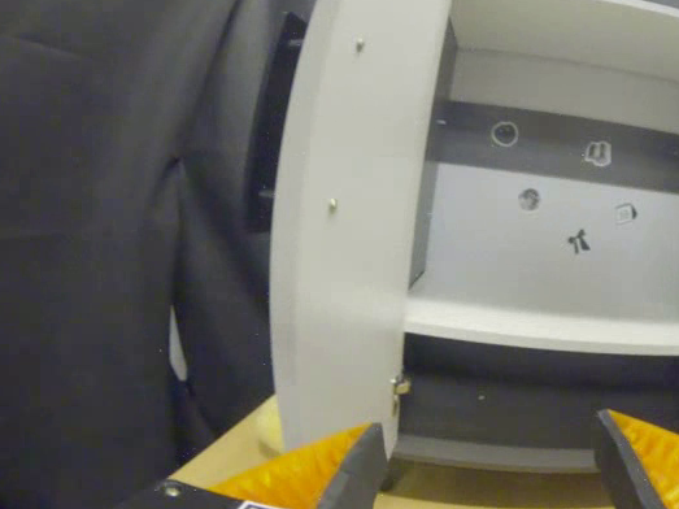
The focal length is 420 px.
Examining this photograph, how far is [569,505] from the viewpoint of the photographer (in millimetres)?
498

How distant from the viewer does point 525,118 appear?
0.619 metres

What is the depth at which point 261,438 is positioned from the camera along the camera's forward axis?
2.311 feet

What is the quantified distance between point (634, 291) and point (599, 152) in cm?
29.4

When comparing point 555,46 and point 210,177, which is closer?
point 555,46

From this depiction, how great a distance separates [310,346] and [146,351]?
0.847 metres

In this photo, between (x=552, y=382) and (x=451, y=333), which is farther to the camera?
(x=552, y=382)

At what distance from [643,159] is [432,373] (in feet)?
1.919

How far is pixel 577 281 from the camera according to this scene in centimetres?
63.0

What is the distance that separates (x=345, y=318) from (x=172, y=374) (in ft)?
2.969

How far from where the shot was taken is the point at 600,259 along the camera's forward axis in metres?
0.608

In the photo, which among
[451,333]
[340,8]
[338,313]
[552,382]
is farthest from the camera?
[552,382]

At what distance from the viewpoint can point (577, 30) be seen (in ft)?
1.430

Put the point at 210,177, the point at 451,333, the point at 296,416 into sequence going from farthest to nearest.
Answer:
the point at 210,177 > the point at 451,333 > the point at 296,416

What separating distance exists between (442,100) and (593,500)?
2.632 ft

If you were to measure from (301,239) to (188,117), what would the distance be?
3.004ft

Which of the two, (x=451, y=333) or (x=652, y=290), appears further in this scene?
(x=652, y=290)

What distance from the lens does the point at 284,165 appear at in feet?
0.660

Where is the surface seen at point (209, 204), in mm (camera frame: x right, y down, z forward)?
(-326, -128, 986)

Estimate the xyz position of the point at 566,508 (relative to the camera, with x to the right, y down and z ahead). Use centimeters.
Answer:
(31.7, 49.6, 49.2)

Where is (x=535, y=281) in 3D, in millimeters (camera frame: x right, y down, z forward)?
(334, 58, 657)

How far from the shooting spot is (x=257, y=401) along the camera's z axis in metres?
1.051

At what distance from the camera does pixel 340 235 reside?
0.832 ft
